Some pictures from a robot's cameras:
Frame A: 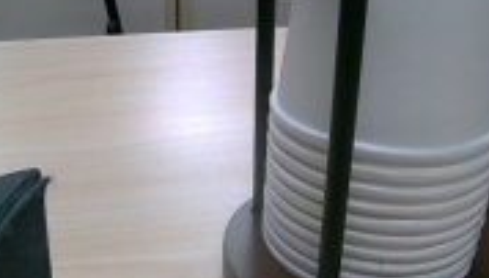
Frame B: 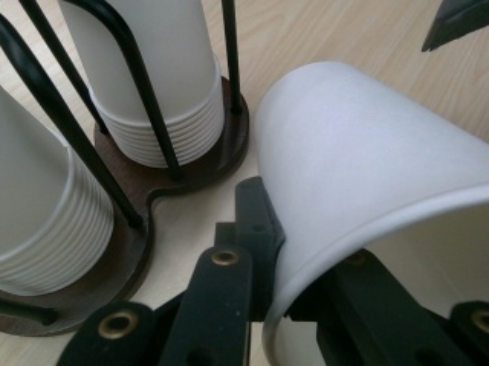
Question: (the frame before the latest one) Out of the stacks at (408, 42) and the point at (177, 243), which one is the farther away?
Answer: The point at (177, 243) is further away.

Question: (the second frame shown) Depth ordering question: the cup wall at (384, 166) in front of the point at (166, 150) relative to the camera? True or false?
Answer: true

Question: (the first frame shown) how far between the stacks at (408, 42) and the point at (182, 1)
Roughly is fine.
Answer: Approximately 148 cm.

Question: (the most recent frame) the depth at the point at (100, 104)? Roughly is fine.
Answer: That's 18 cm.

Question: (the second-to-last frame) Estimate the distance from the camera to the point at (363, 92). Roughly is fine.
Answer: Estimated at 17 cm.

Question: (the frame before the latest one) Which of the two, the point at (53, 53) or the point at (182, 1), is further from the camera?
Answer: That would be the point at (182, 1).

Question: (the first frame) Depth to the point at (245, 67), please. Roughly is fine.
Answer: About 45 cm from the camera.

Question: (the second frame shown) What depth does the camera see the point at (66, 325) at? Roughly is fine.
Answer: 17 cm from the camera.

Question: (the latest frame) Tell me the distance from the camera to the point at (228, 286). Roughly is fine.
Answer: 6 cm or so.

